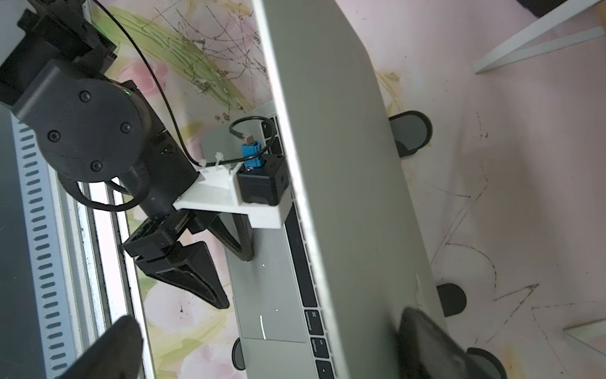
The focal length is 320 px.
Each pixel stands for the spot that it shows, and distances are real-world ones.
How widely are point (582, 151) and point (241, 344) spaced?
42.9 centimetres

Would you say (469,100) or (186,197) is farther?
(469,100)

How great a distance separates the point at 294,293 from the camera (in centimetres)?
32.7

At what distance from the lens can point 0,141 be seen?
372 mm

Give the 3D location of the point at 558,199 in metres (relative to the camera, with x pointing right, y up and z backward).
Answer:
(0.278, -0.007, -0.392)

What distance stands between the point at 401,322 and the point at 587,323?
0.393 meters

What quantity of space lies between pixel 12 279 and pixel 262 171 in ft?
1.242

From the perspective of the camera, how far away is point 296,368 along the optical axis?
33.6cm

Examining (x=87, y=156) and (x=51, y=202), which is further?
(x=51, y=202)

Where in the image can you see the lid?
(333, 166)

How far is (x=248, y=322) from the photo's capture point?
0.363 m

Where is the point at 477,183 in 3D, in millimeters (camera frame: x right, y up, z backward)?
(194, 9, -390)

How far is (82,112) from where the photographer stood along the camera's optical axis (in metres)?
0.172

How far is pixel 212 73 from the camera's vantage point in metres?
0.382

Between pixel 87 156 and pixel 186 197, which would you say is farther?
pixel 186 197

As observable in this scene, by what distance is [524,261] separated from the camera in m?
0.391

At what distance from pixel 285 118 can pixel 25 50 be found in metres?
0.223

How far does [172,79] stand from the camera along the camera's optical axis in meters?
0.380
